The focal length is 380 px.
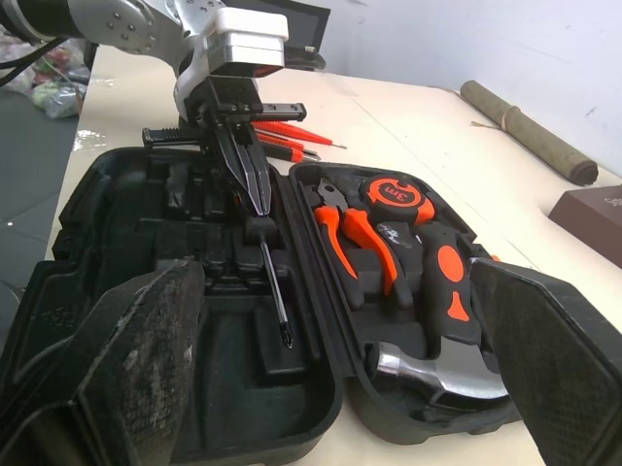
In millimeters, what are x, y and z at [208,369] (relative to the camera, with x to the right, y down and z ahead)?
(-49, 65, 180)

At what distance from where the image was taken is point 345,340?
7.79 inches

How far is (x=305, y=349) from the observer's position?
0.641 feet

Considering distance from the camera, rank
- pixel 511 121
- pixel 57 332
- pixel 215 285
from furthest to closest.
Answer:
pixel 511 121 > pixel 215 285 > pixel 57 332

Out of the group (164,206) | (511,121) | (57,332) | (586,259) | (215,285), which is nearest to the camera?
(57,332)

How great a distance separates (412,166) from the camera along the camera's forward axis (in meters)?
0.465

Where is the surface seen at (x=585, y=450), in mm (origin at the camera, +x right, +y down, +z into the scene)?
(43, 35, 60)

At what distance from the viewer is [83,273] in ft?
0.660

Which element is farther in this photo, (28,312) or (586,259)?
(586,259)

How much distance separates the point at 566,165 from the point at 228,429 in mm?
579

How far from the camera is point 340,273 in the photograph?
240 mm

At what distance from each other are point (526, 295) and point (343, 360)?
0.414 feet

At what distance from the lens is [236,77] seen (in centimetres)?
27.9

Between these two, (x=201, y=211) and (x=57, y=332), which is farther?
(x=201, y=211)

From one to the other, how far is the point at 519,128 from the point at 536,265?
384mm

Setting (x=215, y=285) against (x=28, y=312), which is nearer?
(x=28, y=312)

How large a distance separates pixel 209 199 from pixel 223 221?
0.87 inches

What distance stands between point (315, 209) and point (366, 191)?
0.174ft

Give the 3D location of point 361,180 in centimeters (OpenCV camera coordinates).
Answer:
(4.5, -4.8, 35.2)

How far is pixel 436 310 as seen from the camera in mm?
225

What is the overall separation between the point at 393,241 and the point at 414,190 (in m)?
0.079

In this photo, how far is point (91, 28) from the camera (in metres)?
0.298

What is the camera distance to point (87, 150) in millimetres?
329
